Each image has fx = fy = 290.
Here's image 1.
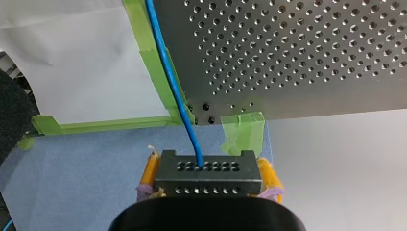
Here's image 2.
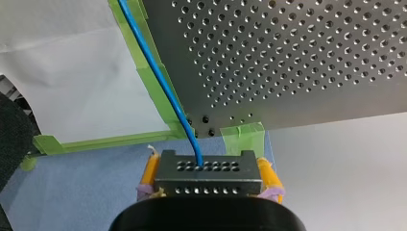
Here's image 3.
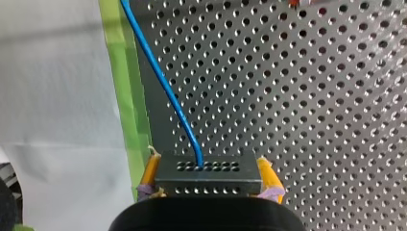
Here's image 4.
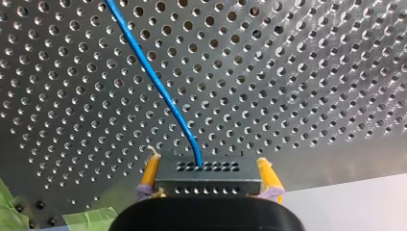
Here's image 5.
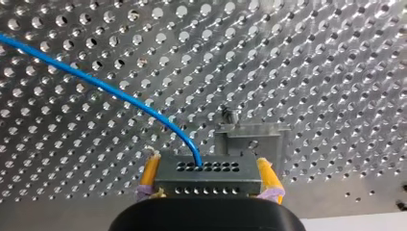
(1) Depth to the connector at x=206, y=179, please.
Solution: The depth of the connector at x=206, y=179 is 12.0 cm.
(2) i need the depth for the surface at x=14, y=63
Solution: Seen from the camera, the surface at x=14, y=63 lies at a depth of 25.8 cm.
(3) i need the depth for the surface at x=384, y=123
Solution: The distance between the camera and the surface at x=384, y=123 comes out to 30.2 cm.
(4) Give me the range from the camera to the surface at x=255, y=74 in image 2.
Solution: The camera sees the surface at x=255, y=74 in image 2 at a depth of 40.1 cm.
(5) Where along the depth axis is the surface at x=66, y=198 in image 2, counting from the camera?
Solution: The distance between the camera and the surface at x=66, y=198 in image 2 comes out to 68.6 cm.
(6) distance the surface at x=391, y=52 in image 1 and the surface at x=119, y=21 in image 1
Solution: The 3D distance between the surface at x=391, y=52 in image 1 and the surface at x=119, y=21 in image 1 comes to 35.2 cm.
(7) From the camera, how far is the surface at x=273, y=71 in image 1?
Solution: Along the camera's viewing axis, the surface at x=273, y=71 in image 1 is 40.6 cm out.
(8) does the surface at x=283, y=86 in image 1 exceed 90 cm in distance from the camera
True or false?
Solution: false
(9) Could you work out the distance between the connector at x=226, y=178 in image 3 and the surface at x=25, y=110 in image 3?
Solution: The distance separating the connector at x=226, y=178 in image 3 and the surface at x=25, y=110 in image 3 is roughly 47.4 cm.
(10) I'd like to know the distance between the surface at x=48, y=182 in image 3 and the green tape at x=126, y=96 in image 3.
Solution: The Euclidean distance from the surface at x=48, y=182 in image 3 to the green tape at x=126, y=96 in image 3 measures 25.8 cm.
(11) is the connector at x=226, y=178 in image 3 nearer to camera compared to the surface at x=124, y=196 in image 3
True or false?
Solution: true
